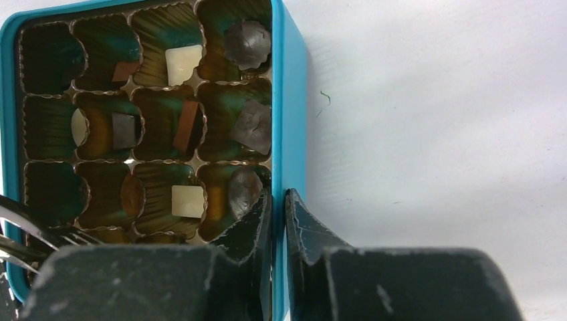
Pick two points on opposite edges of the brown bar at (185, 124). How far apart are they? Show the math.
True size ≈ 3.2 cm
Opposite edges: (179, 150), (191, 101)
Apparent size = √((191 − 179)² + (150 − 101)²) = 50 px
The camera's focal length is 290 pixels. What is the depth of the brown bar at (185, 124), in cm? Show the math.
Distance from the camera = focal length × true size ÷ apparent size = 290 × 3.2 ÷ 50 = 18.6 cm
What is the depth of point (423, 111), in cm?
18.9
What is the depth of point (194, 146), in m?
0.184
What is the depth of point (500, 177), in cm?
18.2
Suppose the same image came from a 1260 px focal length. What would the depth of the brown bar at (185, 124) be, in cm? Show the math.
Distance from the camera = focal length × true size ÷ apparent size = 1260 × 3.2 ÷ 50 = 80.6 cm
